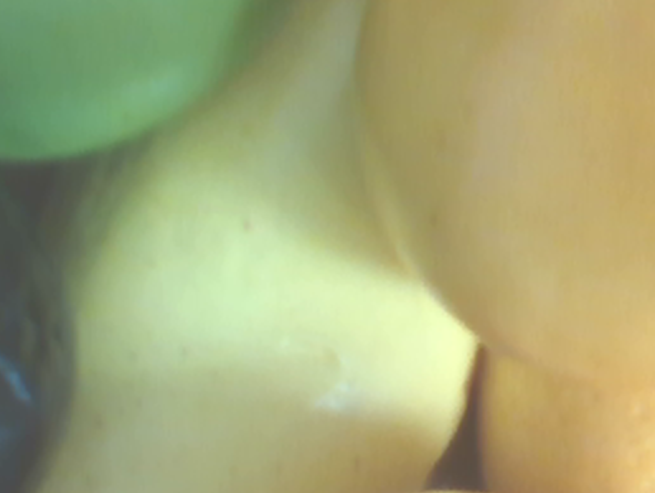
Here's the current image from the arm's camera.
1. Estimate the real-world distance between the spot at pixel column 140, row 351 and the spot at pixel column 57, row 311. Report lengths in cm.
1.6 cm
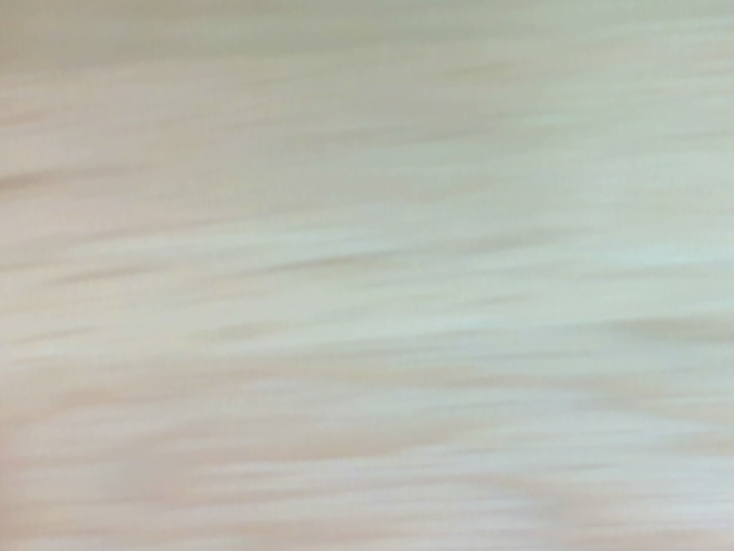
2. Estimate the real-world distance between the spot at pixel column 530, row 438 and the spot at pixel column 249, row 201.
[A] 11.8 cm [B] 6.2 cm
[B]
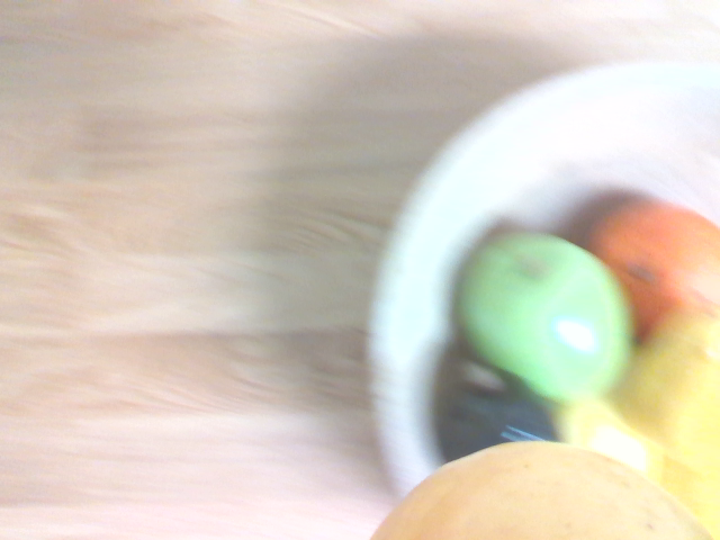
3. Estimate the real-world distance between the spot at pixel column 537, row 174 and the spot at pixel column 246, row 30.
[A] 7.7 cm [B] 13.0 cm [C] 4.6 cm [D] 21.9 cm
[D]
